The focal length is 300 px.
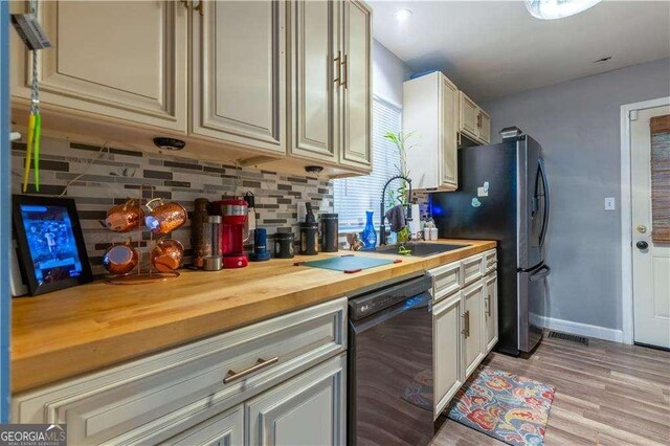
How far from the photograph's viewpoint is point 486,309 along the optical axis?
2.25 meters

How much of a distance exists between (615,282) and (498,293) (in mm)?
1285

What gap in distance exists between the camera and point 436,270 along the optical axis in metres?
1.57

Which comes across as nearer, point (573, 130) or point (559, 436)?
point (559, 436)

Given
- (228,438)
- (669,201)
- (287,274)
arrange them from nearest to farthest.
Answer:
(228,438), (287,274), (669,201)

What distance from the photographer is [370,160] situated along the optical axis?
174 centimetres

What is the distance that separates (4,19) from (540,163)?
3.22m

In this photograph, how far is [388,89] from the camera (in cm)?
248

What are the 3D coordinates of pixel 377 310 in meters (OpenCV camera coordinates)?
(0.16, 0.33, 1.13)

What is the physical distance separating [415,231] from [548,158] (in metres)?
1.87

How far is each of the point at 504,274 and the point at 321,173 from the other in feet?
6.03

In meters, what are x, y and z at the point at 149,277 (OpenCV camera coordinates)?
(-0.62, 0.18, 1.01)

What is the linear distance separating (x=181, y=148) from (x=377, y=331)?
0.99m

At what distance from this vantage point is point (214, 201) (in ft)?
4.26

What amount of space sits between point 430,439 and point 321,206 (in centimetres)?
136

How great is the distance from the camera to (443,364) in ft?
5.34

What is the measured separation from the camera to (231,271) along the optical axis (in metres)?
1.18

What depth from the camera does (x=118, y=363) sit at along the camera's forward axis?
1.81 feet

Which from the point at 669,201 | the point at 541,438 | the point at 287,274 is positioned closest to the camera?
the point at 287,274

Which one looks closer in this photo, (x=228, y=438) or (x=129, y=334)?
(x=129, y=334)

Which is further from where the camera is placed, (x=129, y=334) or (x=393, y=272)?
(x=393, y=272)

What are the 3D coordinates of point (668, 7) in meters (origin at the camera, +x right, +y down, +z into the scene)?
(2.18, -1.41, 1.98)

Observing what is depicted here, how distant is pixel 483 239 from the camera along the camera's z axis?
265 cm
